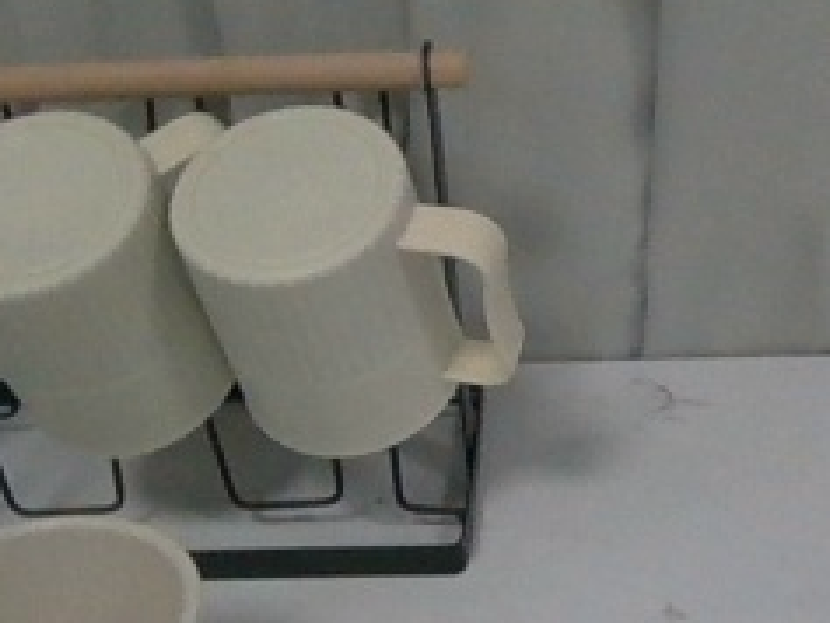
From the lens, the cup at column 313, row 246 is about forty-two centimetres away.
The width across the cup at column 313, row 246 works out to nine centimetres.
